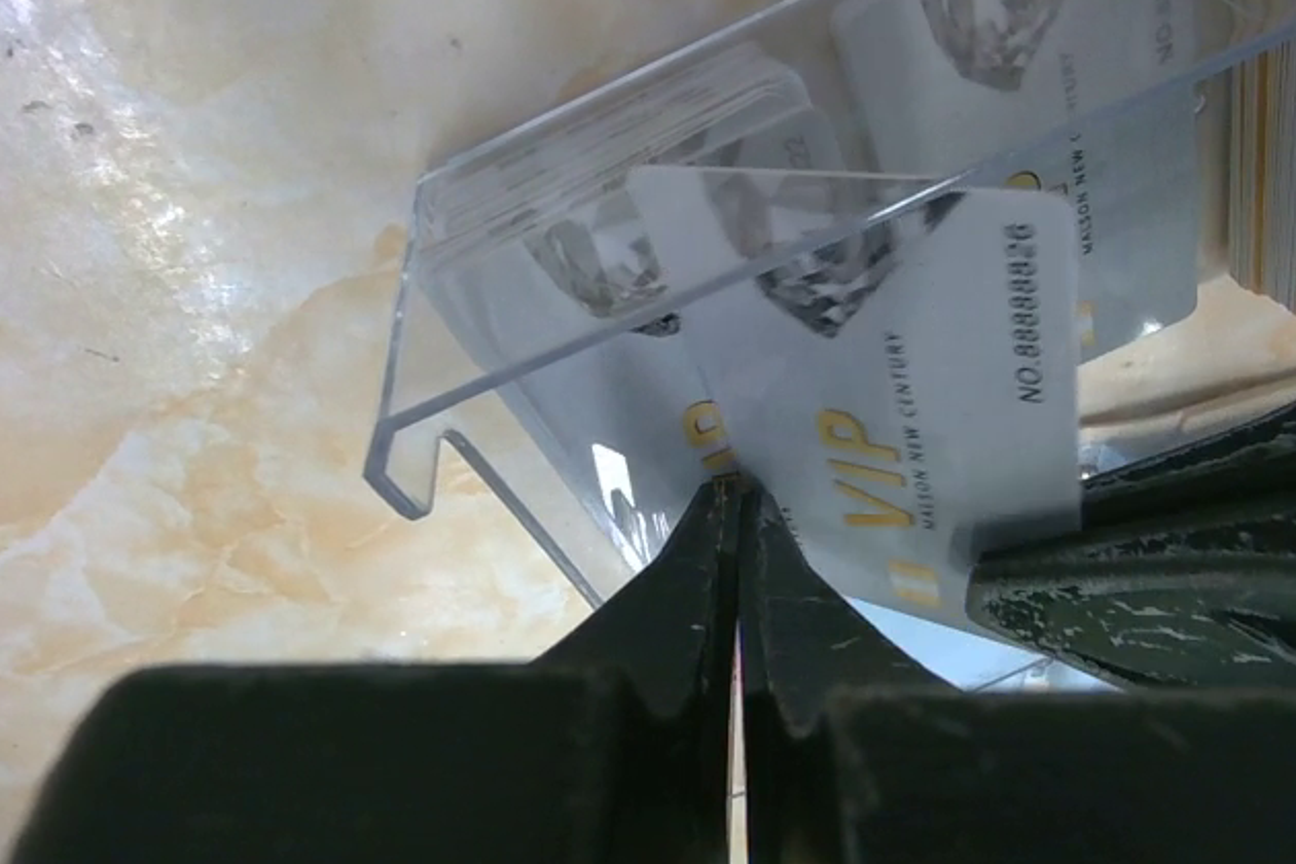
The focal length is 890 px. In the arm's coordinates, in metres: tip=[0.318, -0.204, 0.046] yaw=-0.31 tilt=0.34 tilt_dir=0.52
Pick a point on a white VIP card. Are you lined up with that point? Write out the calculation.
White VIP card: pixel (984, 54)
Where the gripper would land: (696, 404)
Gap right in the picture ~ 0.043 m
Gap up in the picture ~ 0.067 m
Picture right, in the arm's axes = (cos(yaw), sin(yaw)) = (cos(-0.31), sin(-0.31)) = (0.952, -0.305)
Picture up, in the arm's axes = (-sin(yaw), cos(yaw)) = (0.305, 0.952)
Move = gap right * picture right + gap up * picture up = 0.043 * (0.952, -0.305) + 0.067 * (0.305, 0.952) = (0.061, 0.051) m
Target = tip + move = (0.318, -0.204) + (0.061, 0.051) = (0.379, -0.153) m
Distance to move = sqrt(0.061**2 + 0.051**2) = 0.080 m
Lined up (within 0.02 m)? 0.080 >= 0.02, so no
